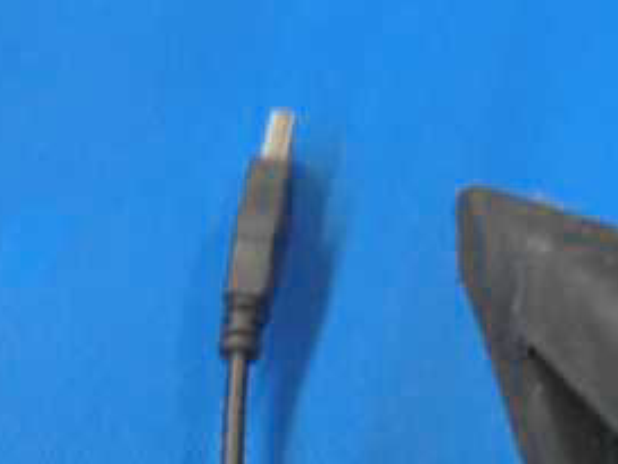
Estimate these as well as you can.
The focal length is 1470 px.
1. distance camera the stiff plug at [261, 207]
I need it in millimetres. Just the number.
254
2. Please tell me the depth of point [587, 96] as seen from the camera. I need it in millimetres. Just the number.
281
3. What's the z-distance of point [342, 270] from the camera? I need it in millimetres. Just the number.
262
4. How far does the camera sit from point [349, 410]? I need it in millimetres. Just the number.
248
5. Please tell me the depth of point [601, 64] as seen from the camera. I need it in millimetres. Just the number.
285
